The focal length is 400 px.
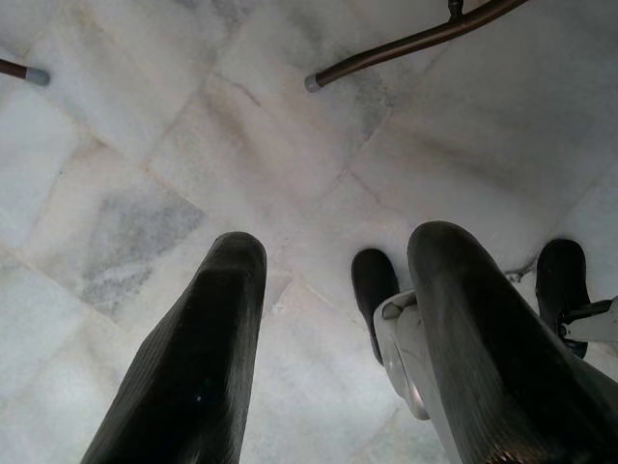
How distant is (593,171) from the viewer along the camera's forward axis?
62.3 cm

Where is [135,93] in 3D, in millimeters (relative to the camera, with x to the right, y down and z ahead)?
(-299, -231, 656)

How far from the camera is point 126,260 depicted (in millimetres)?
665

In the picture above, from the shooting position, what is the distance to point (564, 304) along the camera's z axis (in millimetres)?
606

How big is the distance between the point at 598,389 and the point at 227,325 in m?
0.063

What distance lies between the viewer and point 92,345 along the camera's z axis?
67.4 cm

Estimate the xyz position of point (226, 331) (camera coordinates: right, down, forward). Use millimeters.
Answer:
(-14, 16, 63)

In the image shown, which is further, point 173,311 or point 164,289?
point 164,289

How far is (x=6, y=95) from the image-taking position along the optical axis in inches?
26.34

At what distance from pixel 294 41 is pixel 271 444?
2.194 ft

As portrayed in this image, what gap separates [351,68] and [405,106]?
11.6cm

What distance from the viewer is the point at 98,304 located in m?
0.671

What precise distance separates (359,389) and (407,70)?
0.525m

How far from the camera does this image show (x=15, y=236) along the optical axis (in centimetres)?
67.6

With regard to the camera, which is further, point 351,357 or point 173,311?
point 351,357

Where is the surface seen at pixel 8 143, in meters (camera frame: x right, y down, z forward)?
(-0.526, -0.150, 0.671)

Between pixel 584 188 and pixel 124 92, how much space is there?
77.0cm

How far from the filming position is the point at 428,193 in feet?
2.082

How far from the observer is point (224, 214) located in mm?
652

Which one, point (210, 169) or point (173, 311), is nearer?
point (173, 311)

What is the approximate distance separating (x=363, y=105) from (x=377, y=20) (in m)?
0.138
